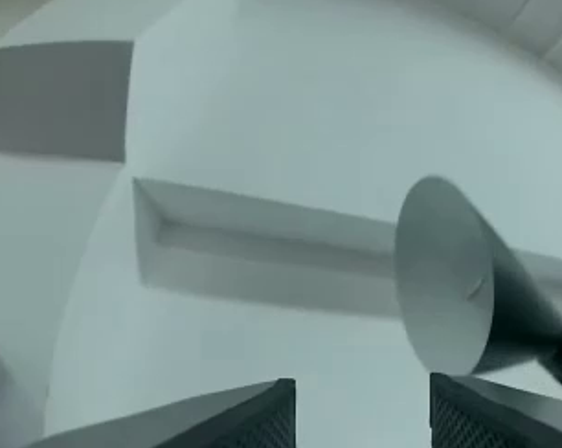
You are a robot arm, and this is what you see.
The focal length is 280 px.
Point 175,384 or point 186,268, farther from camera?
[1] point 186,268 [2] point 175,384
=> 1
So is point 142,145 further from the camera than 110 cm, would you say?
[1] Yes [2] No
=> 2
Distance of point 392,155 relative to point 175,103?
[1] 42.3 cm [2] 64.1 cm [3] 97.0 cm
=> 1
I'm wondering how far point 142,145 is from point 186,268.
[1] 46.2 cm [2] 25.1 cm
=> 2
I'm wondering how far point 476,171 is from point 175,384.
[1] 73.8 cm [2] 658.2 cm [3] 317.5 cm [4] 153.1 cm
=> 1
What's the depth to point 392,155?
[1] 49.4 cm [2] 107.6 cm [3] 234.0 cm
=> 1
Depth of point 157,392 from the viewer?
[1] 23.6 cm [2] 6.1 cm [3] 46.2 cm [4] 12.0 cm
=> 3
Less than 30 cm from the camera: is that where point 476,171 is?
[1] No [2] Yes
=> 1
